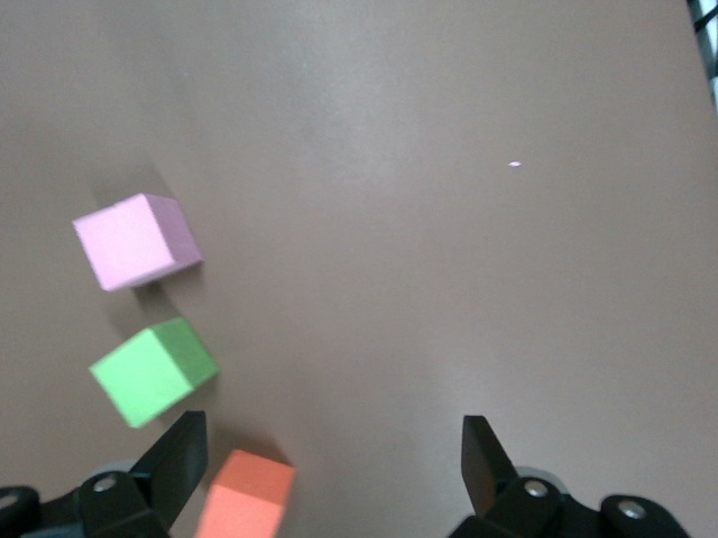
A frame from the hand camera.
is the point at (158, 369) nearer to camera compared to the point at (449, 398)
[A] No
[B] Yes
B
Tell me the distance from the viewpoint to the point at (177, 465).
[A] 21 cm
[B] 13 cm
B
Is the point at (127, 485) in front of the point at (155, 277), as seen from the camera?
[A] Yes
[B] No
A
